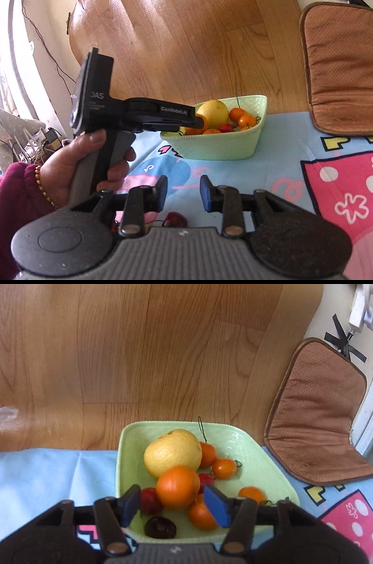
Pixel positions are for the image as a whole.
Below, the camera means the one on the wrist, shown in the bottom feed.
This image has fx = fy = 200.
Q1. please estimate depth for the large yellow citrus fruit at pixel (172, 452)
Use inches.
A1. Looks like 7.9 inches.

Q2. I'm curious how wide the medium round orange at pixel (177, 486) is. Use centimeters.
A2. Something like 3.6 centimeters.

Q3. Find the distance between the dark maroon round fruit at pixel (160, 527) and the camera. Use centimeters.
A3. 15.6 centimeters or so.

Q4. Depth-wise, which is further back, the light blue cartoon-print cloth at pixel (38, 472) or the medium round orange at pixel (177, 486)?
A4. The light blue cartoon-print cloth sits farther back.

